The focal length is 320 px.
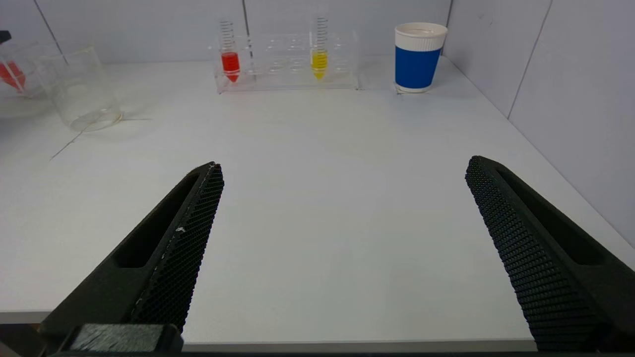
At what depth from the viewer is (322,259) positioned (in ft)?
0.867

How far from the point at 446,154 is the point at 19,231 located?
0.442 metres

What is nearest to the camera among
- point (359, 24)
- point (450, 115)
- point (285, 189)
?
point (285, 189)

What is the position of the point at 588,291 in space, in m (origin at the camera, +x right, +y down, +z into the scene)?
(0.057, 0.023, 0.068)

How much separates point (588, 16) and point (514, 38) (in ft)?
0.393

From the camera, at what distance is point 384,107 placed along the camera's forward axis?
0.480 m

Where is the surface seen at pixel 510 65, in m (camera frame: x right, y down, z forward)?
(0.255, -0.157, 0.429)

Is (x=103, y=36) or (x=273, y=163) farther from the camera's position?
(x=103, y=36)

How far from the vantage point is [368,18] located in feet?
2.071

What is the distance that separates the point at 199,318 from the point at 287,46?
22.81 inches

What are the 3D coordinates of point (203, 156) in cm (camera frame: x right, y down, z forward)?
(-14.0, -3.1, 38.9)

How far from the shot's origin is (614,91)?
27.8 centimetres

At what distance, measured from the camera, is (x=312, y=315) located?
0.741ft

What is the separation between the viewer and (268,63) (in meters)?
0.610

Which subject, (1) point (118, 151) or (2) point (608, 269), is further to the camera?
(1) point (118, 151)

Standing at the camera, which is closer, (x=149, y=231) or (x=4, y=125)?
(x=149, y=231)

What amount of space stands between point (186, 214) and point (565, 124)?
1.272 ft

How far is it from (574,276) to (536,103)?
0.386 meters

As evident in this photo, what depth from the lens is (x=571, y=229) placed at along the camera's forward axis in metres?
0.083

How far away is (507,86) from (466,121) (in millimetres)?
74

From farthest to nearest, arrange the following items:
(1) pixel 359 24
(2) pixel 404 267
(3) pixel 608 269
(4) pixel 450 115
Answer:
(1) pixel 359 24, (4) pixel 450 115, (2) pixel 404 267, (3) pixel 608 269

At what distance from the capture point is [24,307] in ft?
0.777

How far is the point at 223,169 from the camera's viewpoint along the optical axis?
366 mm
